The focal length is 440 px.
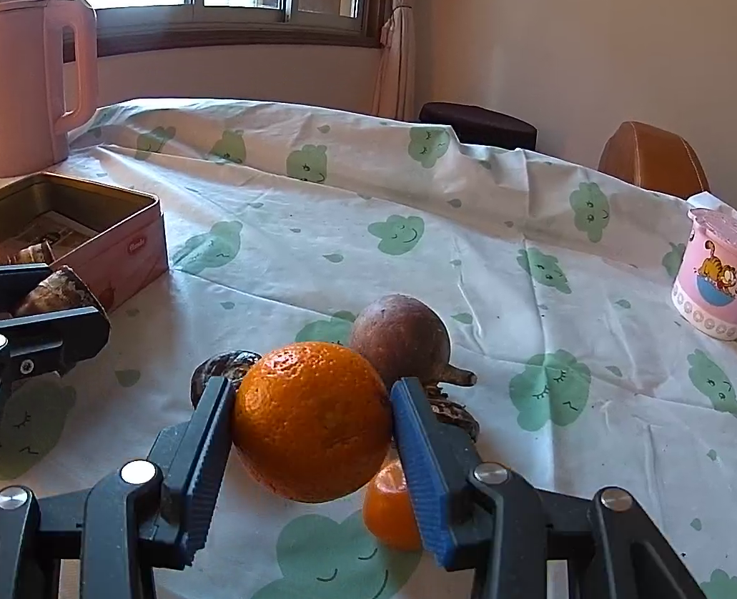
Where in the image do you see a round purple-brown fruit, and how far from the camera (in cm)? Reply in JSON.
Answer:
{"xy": [402, 332], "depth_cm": 17.9}

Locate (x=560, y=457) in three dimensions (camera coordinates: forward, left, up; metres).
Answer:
(0.181, -0.090, -0.073)

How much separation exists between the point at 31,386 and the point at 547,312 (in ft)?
1.00

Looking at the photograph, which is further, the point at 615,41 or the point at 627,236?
the point at 615,41

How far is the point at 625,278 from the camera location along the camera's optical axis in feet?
1.13

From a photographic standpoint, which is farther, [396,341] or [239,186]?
[239,186]

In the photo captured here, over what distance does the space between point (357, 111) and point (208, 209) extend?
6.739 ft

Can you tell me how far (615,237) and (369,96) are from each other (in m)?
2.12

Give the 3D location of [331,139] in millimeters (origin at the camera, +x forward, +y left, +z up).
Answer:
(421, 35, 161)

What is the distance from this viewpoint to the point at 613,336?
0.884ft

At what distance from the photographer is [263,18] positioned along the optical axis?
1487 mm

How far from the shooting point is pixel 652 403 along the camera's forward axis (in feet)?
0.71

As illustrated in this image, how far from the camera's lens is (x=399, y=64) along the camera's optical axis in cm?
208.8

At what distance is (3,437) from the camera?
134 mm

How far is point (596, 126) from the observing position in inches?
79.16

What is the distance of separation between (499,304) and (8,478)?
0.29 m

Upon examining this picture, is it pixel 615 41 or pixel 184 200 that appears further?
pixel 615 41

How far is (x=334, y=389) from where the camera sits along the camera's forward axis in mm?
108
